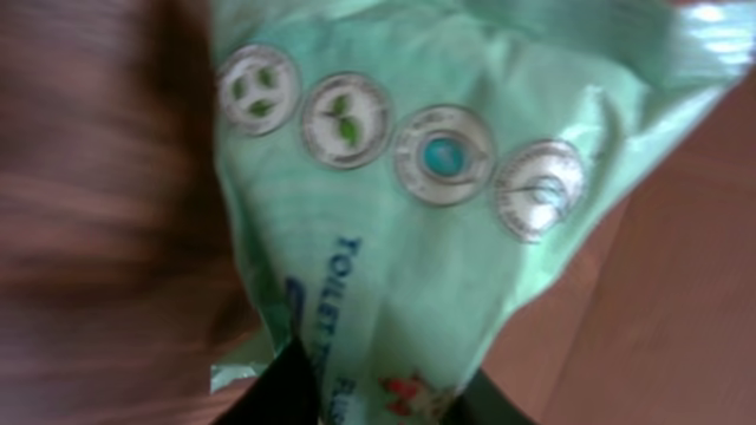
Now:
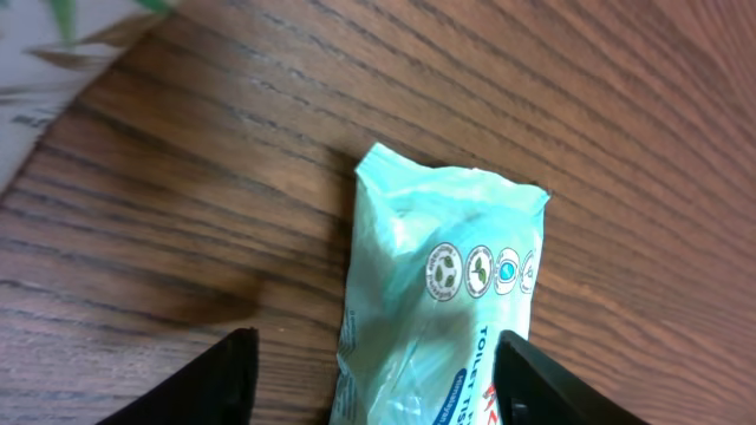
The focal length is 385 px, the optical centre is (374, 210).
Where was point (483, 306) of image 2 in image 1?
moved
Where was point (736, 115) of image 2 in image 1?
out of view
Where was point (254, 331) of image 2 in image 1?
on the gripper
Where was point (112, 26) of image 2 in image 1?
out of view
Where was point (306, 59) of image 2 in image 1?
out of view
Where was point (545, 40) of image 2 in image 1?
out of view
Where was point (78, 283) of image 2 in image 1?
out of view
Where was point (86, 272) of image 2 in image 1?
out of view
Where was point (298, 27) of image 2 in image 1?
out of view
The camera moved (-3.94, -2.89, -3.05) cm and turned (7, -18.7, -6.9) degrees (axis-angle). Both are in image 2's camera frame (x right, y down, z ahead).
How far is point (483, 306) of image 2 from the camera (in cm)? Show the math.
In image 1: it moved, so can't triangulate
Estimated depth ~ 10.6 cm
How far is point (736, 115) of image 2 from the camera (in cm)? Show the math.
In image 1: out of view, so can't triangulate
Estimated depth ~ 20.0 cm
